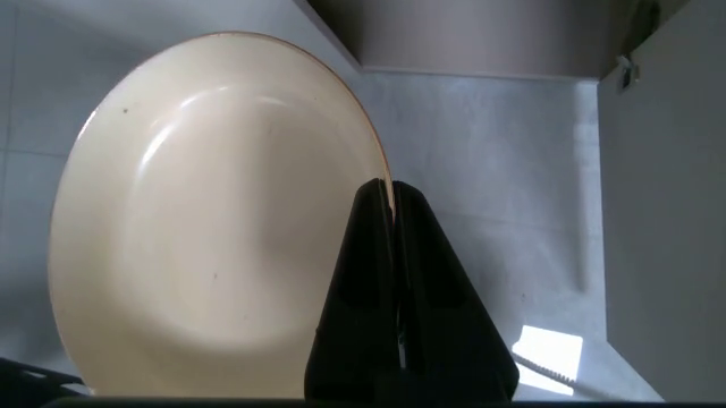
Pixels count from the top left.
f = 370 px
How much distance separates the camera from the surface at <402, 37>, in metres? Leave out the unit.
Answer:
0.63
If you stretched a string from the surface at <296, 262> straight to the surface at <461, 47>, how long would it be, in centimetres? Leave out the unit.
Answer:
57
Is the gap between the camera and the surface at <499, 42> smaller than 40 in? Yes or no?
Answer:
Yes.
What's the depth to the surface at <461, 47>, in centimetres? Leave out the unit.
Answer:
61
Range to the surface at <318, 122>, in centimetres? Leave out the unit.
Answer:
14
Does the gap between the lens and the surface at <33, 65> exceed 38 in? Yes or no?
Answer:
No.
